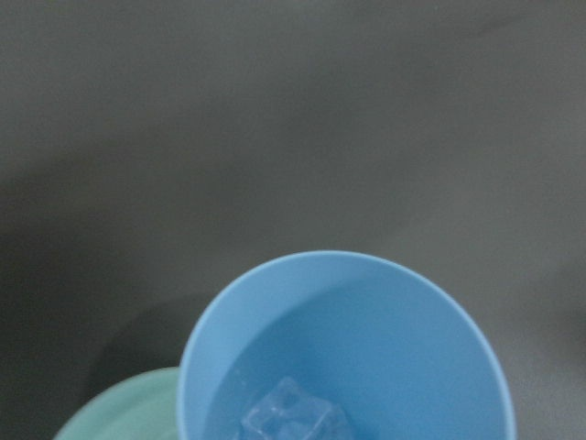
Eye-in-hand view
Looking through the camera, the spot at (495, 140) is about 0.342 meters away.
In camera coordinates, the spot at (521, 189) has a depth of 0.334 meters.
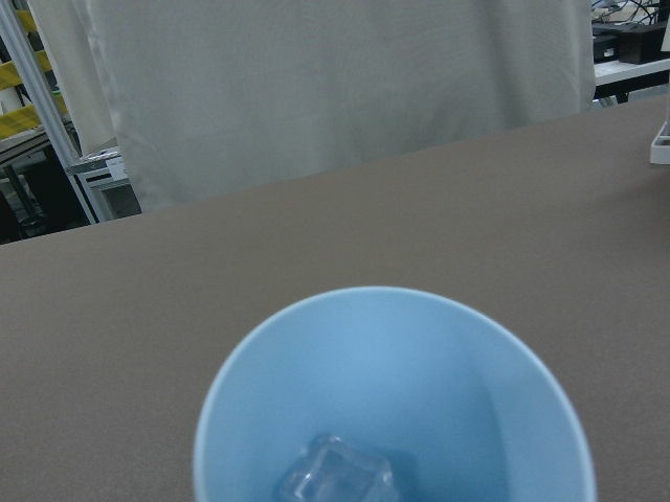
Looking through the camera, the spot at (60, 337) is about 0.337 meters away.
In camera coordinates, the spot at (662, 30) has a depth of 1.038 meters.
